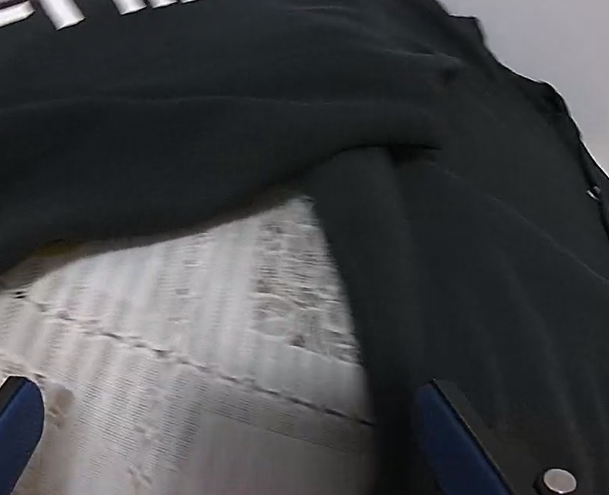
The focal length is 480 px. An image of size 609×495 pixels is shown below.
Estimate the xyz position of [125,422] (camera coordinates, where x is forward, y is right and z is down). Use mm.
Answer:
(107, -43, 44)

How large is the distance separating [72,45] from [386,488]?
19.9 cm

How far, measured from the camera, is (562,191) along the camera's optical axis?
0.383 metres

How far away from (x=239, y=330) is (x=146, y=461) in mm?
48

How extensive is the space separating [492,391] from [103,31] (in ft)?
0.724

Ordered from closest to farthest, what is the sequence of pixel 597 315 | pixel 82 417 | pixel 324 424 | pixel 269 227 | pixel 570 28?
pixel 82 417, pixel 324 424, pixel 269 227, pixel 597 315, pixel 570 28

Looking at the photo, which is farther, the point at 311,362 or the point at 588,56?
the point at 588,56

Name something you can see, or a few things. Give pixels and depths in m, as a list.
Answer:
- tablecloth (160, 354): 0.122 m

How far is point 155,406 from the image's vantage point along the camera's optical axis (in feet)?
0.372

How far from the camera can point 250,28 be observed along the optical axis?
22.1cm

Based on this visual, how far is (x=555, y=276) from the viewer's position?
0.256 m

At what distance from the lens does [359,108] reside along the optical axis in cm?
20.3

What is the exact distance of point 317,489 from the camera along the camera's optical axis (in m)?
0.122

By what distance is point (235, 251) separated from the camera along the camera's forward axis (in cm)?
15.4

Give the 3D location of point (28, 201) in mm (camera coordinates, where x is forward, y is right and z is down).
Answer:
(121, -79, -13)

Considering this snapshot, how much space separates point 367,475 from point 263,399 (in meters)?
0.040

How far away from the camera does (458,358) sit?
17.4 cm

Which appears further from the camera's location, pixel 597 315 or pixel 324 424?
pixel 597 315
